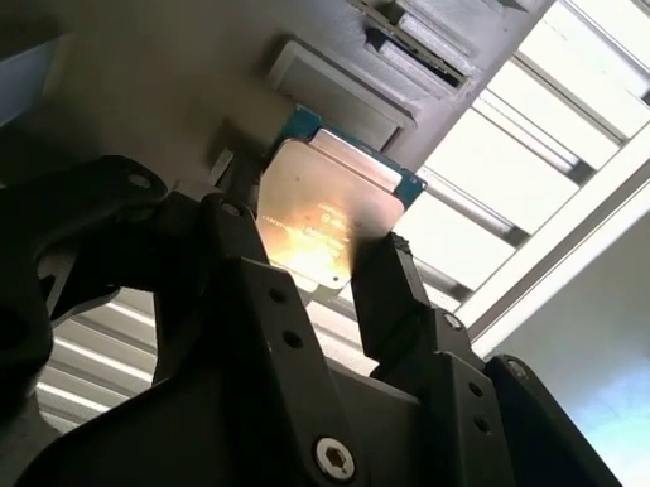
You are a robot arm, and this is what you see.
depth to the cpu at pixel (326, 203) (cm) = 14.2
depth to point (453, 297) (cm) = 26.2
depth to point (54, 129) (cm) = 19.3
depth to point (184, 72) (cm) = 18.5
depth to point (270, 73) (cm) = 17.6
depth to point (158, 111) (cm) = 19.2
